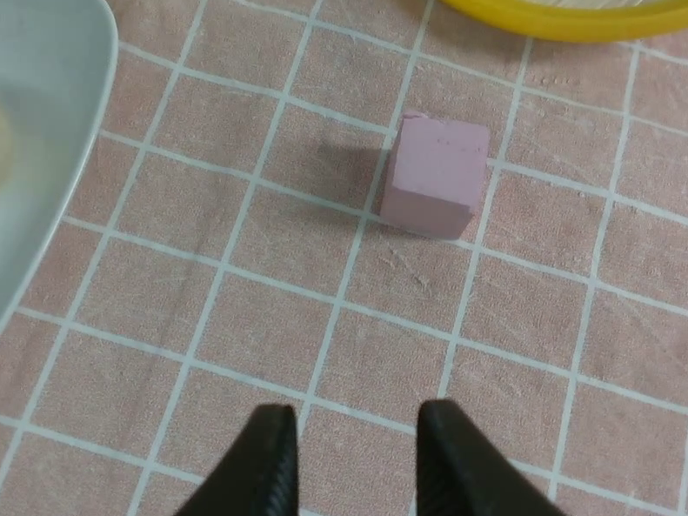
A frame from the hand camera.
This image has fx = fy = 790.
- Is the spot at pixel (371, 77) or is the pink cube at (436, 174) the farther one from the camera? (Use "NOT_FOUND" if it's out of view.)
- Of the two, the spot at pixel (371, 77) and the pink cube at (436, 174), the farther is the spot at pixel (371, 77).
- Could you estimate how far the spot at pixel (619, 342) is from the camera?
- The distance from the camera to the spot at pixel (619, 342) is 31.6 centimeters.
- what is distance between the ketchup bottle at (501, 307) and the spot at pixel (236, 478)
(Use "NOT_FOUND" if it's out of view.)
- NOT_FOUND
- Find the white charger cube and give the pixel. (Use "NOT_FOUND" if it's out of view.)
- NOT_FOUND
